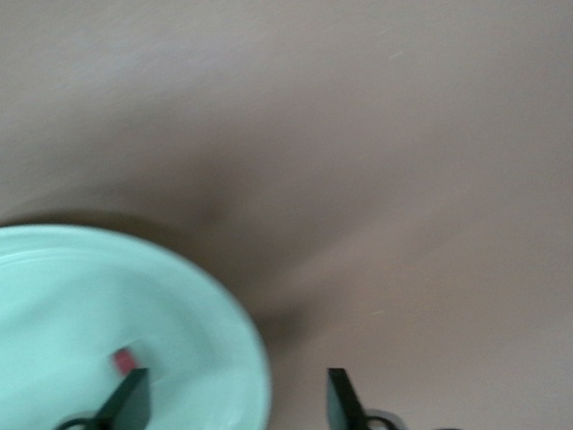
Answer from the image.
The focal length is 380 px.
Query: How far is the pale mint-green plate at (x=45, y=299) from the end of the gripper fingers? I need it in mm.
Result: 96
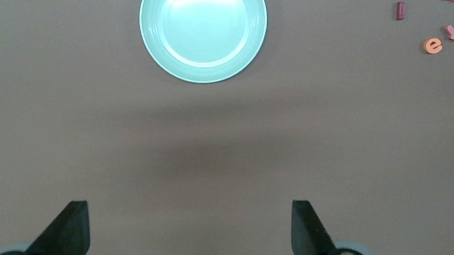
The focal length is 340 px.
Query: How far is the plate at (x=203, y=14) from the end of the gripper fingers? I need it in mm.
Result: 419
